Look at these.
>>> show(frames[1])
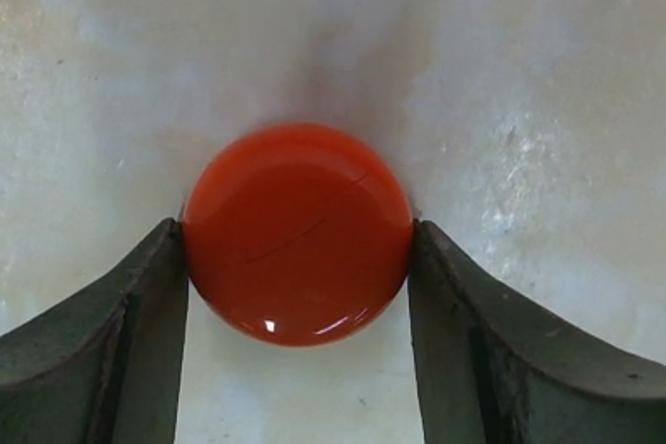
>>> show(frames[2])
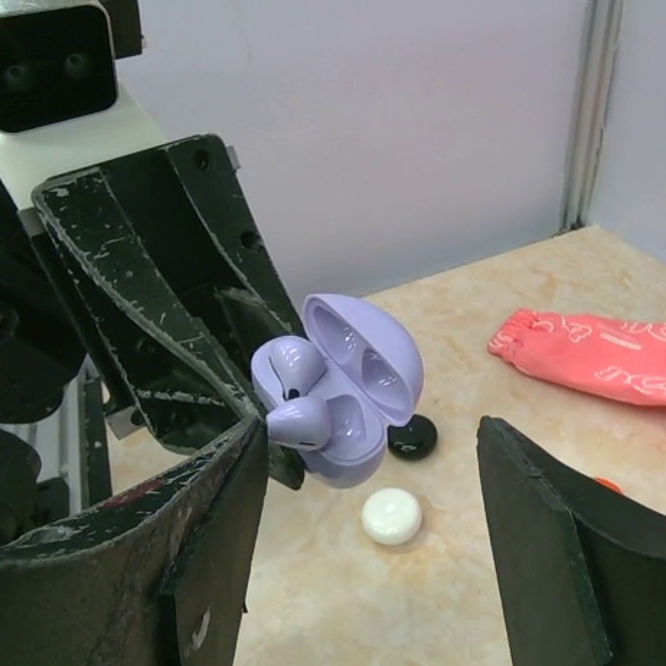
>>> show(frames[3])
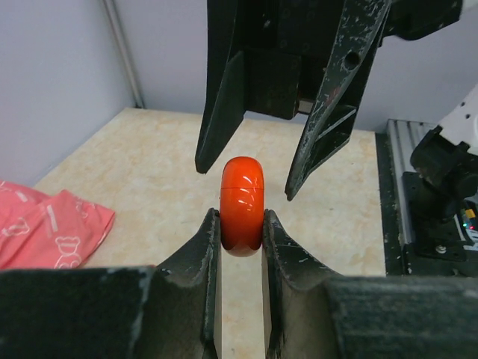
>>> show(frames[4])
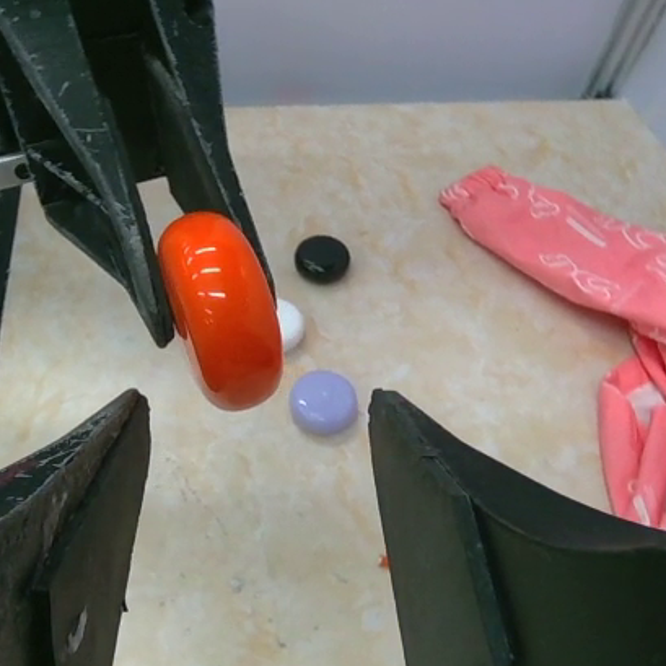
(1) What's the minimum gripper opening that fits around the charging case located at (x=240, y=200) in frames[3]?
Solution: Approximately 20mm.
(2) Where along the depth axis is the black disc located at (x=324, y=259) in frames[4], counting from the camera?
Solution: About 549mm from the camera.
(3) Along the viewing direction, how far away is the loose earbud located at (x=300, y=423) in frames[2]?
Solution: About 147mm from the camera.
